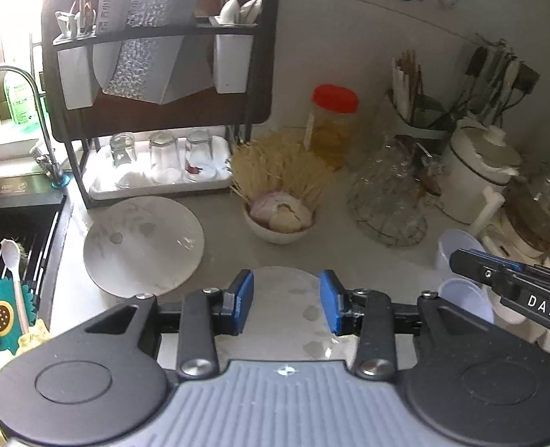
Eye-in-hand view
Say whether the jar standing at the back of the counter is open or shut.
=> The jar is shut, with its lid on.
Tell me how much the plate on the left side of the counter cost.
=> I can't tell what the plate cost from a photo.
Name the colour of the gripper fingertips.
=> Blue
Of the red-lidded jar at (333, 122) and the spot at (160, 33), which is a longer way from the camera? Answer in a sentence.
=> Of the red-lidded jar at (333, 122) and the spot at (160, 33), the one farther from the camera is the red-lidded jar.
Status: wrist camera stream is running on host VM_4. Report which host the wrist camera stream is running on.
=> The wrist camera stream is running on host VM_4.
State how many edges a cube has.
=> A cube has twelve edges.
